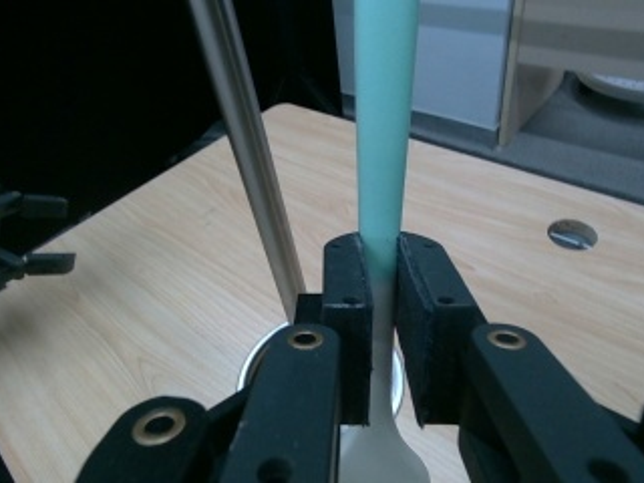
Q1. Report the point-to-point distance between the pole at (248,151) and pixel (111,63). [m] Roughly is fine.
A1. The direct distance between the pole at (248,151) and pixel (111,63) works out to 1.4 m.

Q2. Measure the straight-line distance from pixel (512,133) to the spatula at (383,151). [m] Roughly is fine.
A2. The spatula at (383,151) lies at a distance from pixel (512,133) of about 1.8 m.

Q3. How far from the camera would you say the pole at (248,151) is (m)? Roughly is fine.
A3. The camera sees the pole at (248,151) at a depth of 0.2 m.

